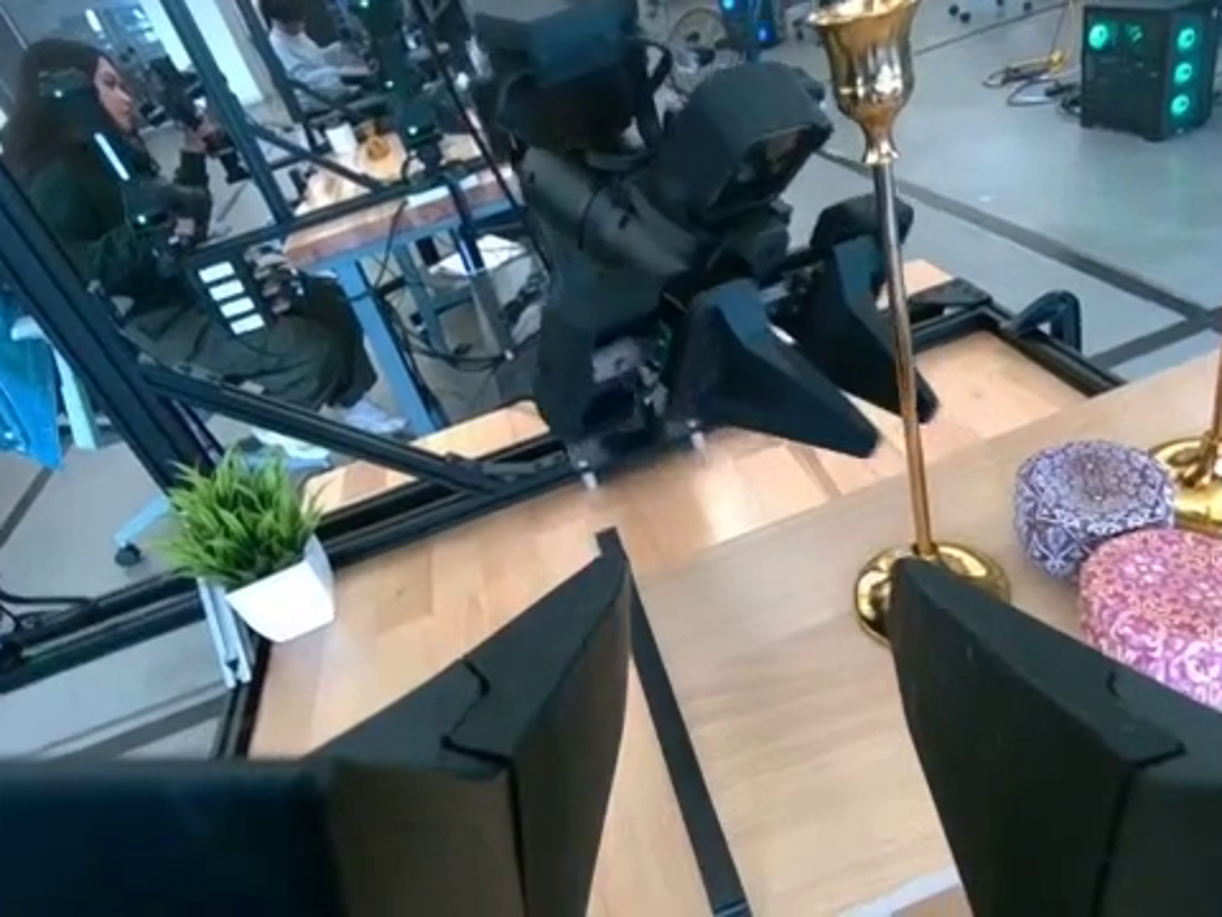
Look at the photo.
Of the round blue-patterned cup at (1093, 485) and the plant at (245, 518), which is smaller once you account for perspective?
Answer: the round blue-patterned cup
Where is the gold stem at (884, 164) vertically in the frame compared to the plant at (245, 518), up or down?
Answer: up
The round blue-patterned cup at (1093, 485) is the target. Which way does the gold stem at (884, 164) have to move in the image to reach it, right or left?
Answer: right
